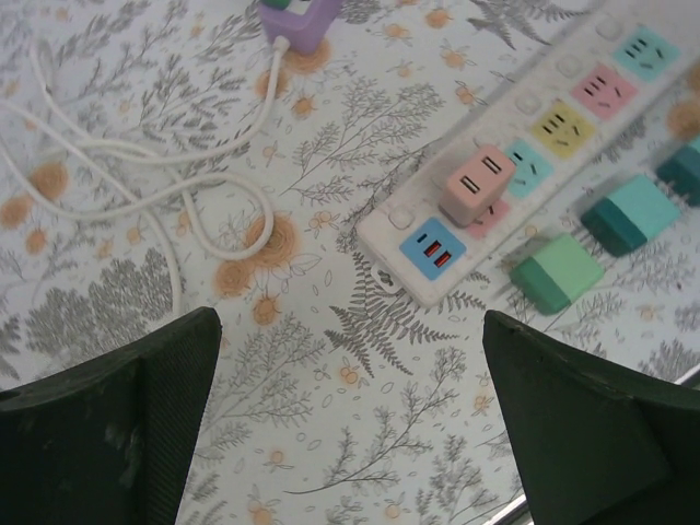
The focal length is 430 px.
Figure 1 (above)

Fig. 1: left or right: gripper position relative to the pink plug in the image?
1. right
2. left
2
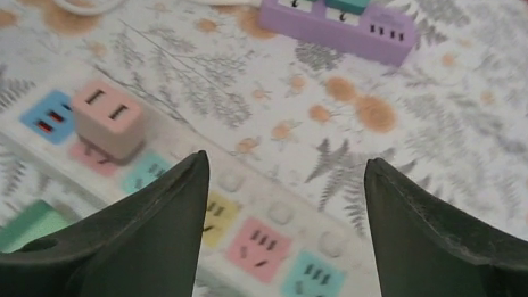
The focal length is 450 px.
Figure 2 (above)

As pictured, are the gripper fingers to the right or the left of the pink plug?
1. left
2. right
2
